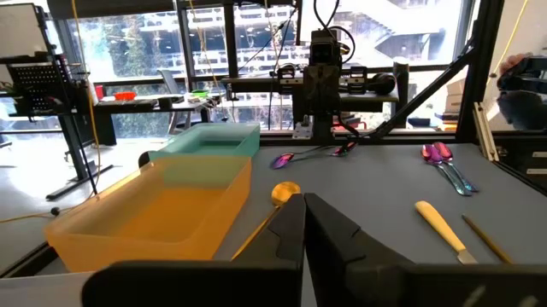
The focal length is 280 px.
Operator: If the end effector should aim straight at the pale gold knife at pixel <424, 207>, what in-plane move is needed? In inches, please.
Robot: 8.2 right / 6.1 down
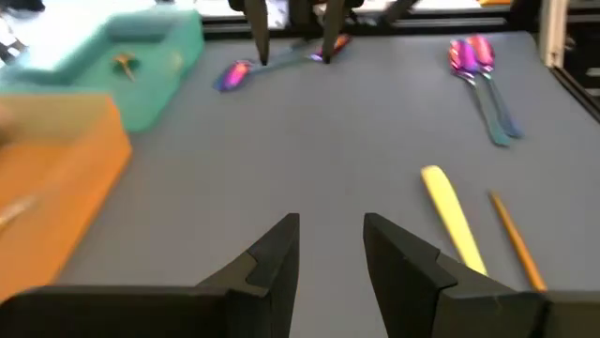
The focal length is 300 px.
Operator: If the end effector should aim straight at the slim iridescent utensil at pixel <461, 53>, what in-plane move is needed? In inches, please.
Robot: 8.4 right / 2.7 up
